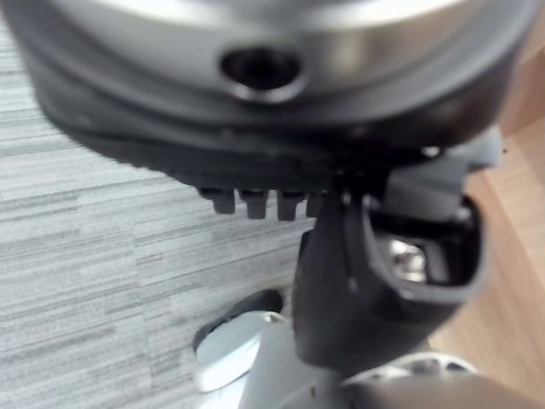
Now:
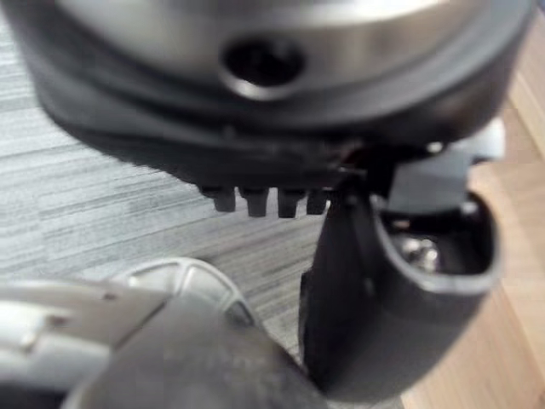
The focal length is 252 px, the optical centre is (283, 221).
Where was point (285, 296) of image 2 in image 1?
hidden
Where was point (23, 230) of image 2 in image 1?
[118, 256]
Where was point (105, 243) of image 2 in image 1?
[190, 270]
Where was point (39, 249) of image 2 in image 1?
[132, 274]
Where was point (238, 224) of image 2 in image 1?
hidden
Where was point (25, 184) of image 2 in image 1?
[121, 212]
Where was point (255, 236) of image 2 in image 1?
hidden
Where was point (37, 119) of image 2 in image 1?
hidden
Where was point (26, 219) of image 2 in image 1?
[122, 245]
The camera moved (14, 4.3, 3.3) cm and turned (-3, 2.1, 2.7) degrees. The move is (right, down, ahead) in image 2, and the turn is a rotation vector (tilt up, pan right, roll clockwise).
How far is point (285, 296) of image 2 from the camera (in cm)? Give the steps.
In image 1: hidden, so can't triangulate
Depth by eye ~ 57.8 cm
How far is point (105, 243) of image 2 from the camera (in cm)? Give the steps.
In image 1: (190, 270)
Lens distortion: small
Without the rotation = (190, 270) rotated by (3, -2.1, -2.7) degrees = (182, 262)
Parallax in x = 182 - 105 = 77 px
Pixels from centre = 182 - 283 = -101 px
Depth = (focal length * move right - pixels from centre * move ahead) / parallax = (252 * 14 - (-101) * 3.3) / 77 = (3528 - (-333.3)) / 77 = 3861.3 / 77 = 50.1 cm
